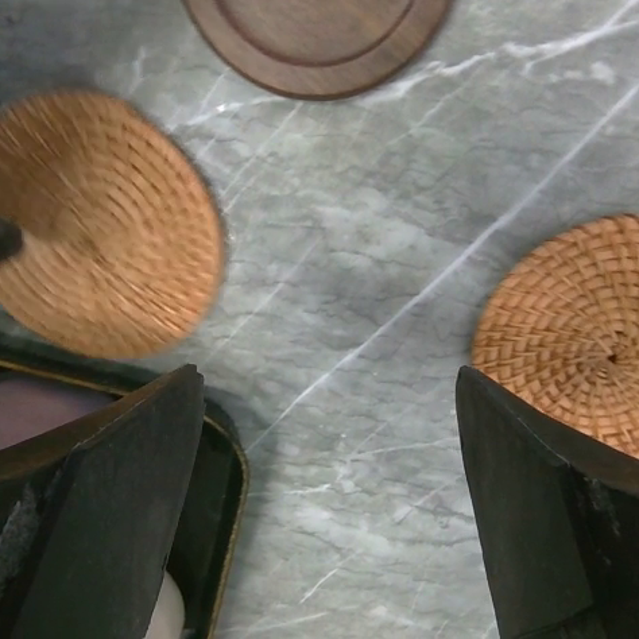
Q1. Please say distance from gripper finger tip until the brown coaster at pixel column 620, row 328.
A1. about 12.1cm

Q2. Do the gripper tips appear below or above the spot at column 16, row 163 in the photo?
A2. below

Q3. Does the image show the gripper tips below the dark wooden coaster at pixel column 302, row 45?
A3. yes

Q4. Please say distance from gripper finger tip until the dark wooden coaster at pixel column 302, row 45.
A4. about 10.6cm

